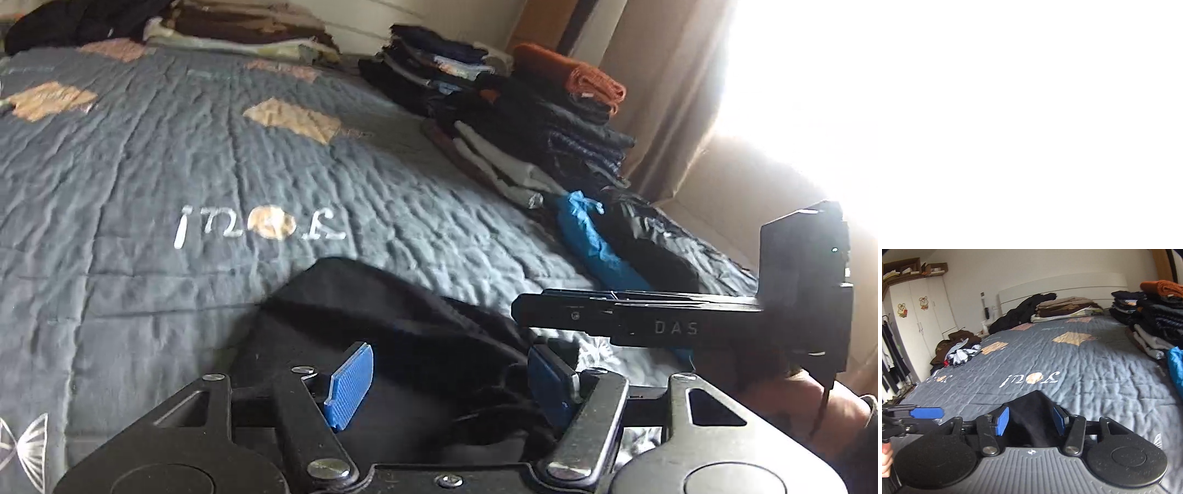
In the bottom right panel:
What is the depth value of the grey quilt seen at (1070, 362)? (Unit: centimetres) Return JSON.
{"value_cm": 49.5}

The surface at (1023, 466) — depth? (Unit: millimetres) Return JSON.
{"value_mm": 47}

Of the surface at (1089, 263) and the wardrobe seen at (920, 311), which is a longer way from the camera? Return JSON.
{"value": "wardrobe seen at (920, 311)"}

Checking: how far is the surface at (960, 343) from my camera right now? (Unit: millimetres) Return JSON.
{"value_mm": 1224}

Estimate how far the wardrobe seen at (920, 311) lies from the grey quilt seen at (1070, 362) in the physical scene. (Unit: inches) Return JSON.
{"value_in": 90.4}

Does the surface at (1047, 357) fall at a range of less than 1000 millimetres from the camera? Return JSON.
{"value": true}

